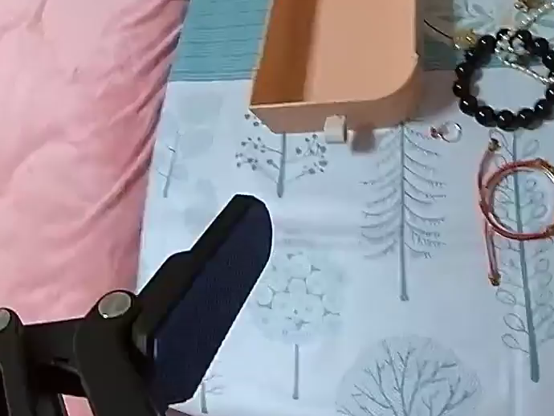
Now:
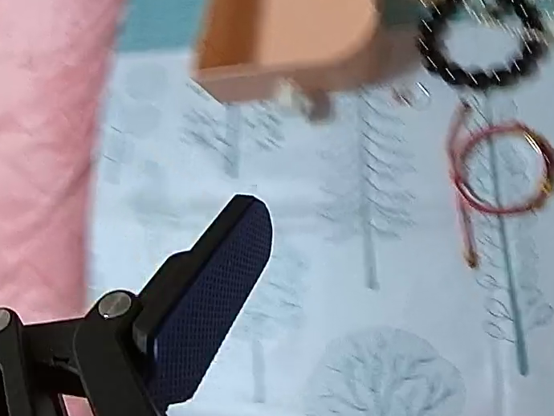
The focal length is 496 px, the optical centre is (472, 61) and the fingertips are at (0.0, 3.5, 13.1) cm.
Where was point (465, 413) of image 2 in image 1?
[480, 413]
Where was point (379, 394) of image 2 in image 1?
[405, 395]
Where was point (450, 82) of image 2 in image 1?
[481, 120]
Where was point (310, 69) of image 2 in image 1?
[356, 105]
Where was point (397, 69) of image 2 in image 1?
[433, 108]
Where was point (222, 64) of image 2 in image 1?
[276, 98]
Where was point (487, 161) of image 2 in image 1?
[511, 192]
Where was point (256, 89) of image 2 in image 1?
[307, 121]
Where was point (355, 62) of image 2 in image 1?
[396, 100]
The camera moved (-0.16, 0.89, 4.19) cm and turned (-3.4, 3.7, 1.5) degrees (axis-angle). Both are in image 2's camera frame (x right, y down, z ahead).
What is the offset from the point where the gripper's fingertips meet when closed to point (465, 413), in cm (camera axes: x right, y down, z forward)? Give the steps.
In image 1: (480, 413)
Lens distortion: too large to triangulate
Depth by eye ≈ 24.1 cm
Right of the camera ≈ -0.4 cm
Down from the camera ≈ 20.9 cm
From the fingertips = (right, down, depth) - fingertips = (-0.4, 20.9, 24.1) - (0.0, 3.5, 13.1) = (-0.4, 17.4, 11.0) cm
Is that point where the fingertips would close? no
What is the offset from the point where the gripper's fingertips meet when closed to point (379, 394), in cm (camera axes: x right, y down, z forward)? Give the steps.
In image 1: (405, 395)
Lens distortion: too large to triangulate
Depth by eye ≈ 24.7 cm
Right of the camera ≈ -5.6 cm
Down from the camera ≈ 20.2 cm
From the fingertips = (right, down, depth) - fingertips = (-5.6, 20.2, 24.7) - (0.0, 3.5, 13.1) = (-5.6, 16.7, 11.6) cm
Is that point where the fingertips would close? no
